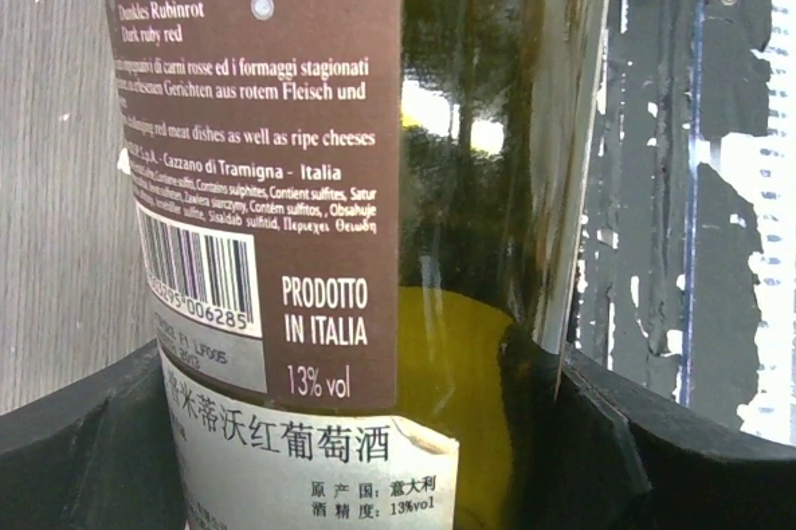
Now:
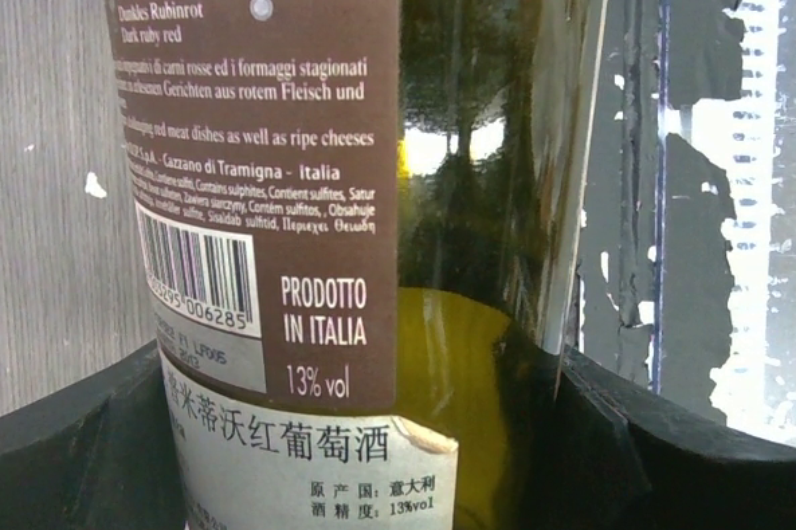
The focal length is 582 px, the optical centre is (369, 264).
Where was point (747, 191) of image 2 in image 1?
[773, 227]
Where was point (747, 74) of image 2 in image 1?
[772, 113]
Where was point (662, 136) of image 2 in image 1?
[693, 165]
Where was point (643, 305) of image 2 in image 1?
[672, 333]
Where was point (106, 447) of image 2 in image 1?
on the gripper
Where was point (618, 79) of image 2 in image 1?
[651, 107]
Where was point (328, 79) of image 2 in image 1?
moved
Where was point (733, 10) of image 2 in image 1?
[760, 51]
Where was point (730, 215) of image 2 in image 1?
[758, 249]
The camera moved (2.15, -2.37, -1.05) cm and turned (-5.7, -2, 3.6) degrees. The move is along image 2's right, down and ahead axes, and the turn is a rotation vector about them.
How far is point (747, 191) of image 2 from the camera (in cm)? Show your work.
Same point in image 1: (773, 227)
Lens distortion: small
Without the rotation = (773, 227) rotated by (5.7, 2, -3.6) degrees = (805, 139)
Parallax in x = 805 − 747 = 58 px
Pixels from centre = 805 − 369 = 436 px
Depth = (focal length × move right − pixels from centre × move ahead) / parallax = (582 × 2.15 − 436 × (-1.05)) / 58 = (1251.3 − (-457.8)) / 58 = 1709.1 / 58 = 29.5 cm
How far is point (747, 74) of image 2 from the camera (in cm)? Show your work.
Same point in image 1: (772, 113)
Lens distortion: small
Without the rotation = (772, 113) rotated by (5.7, 2, -3.6) degrees = (805, 17)
Parallax in x = 805 − 747 = 58 px
Pixels from centre = 805 − 369 = 436 px
Depth = (focal length × move right − pixels from centre × move ahead) / parallax = (582 × 2.15 − 436 × (-1.05)) / 58 = (1251.3 − (-457.8)) / 58 = 1709.1 / 58 = 29.5 cm
